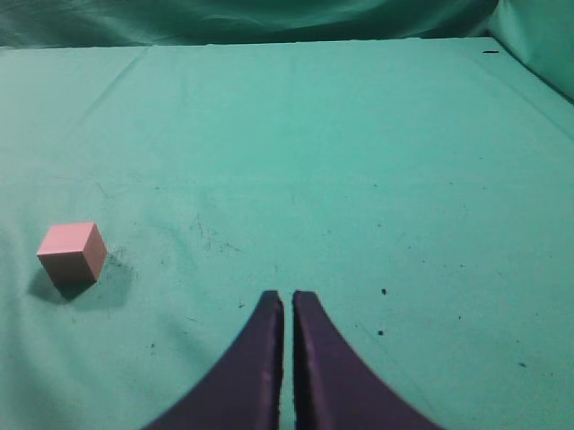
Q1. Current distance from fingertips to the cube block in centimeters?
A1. 22.4

